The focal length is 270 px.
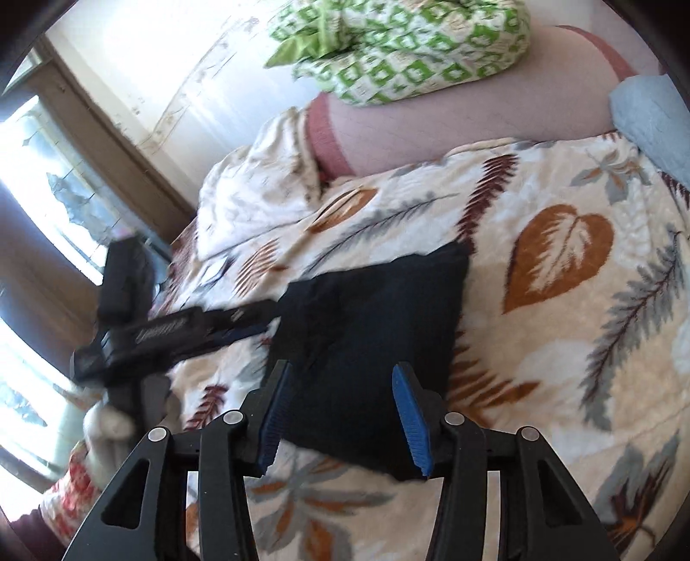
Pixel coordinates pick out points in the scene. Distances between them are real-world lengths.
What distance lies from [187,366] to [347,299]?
306 mm

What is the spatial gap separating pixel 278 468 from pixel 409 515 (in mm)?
129

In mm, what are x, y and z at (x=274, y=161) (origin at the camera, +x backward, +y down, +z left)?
(-532, -307, 152)

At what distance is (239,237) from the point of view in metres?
0.570

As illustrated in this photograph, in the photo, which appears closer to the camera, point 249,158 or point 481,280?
point 481,280

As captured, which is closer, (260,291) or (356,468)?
(356,468)

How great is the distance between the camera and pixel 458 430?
0.068 meters

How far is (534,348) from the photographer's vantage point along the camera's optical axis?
16.4 centimetres

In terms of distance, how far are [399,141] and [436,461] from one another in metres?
0.512

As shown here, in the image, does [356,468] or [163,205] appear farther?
[163,205]

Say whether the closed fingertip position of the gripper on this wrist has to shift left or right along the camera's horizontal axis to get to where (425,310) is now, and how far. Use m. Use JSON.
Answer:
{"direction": "right", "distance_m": 0.058}

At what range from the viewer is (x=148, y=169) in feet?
2.961

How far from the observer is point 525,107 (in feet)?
0.909

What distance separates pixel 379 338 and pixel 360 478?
11.3 centimetres

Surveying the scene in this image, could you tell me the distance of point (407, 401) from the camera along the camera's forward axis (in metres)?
0.092

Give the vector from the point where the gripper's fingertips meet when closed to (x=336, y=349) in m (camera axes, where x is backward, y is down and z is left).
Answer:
(-0.072, 0.004, 0.005)

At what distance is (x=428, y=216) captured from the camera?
12.68 inches

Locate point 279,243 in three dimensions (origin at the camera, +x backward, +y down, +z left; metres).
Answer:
(-0.499, -0.105, 0.120)

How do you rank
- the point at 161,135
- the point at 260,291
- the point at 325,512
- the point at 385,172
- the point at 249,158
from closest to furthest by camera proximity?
the point at 325,512, the point at 260,291, the point at 385,172, the point at 249,158, the point at 161,135

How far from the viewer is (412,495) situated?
0.143m

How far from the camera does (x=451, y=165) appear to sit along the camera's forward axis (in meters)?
0.379

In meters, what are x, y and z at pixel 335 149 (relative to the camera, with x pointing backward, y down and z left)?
(-0.497, -0.312, 0.012)

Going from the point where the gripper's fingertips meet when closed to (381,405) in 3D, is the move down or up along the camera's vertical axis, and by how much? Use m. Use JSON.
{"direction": "down", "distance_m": 0.033}

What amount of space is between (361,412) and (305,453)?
0.089 meters

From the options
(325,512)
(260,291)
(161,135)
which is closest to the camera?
(325,512)

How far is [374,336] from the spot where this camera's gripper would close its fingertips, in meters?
0.063

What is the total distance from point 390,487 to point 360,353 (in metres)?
0.106
